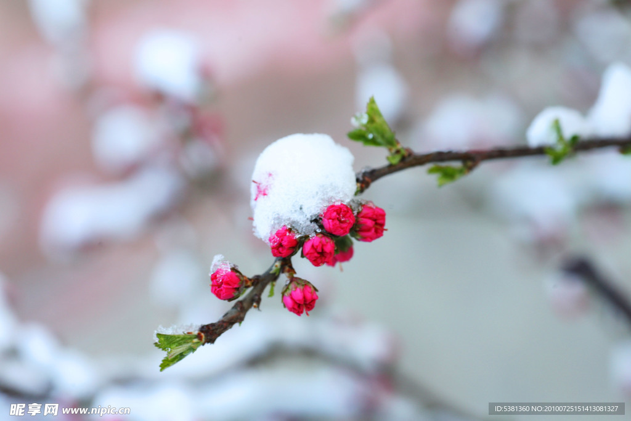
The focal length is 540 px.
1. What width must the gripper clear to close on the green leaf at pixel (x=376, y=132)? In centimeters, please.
1.0 centimeters, roughly.
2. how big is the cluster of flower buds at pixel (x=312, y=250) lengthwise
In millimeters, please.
It's about 53 millimeters long.
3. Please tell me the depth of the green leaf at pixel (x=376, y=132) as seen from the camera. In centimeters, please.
17.5 centimeters from the camera.
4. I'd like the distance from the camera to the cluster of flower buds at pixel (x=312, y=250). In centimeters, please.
That's 15.0 centimeters.
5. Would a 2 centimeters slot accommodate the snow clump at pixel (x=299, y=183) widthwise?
no
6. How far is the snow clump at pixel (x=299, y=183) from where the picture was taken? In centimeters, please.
Estimated at 16.7 centimeters.
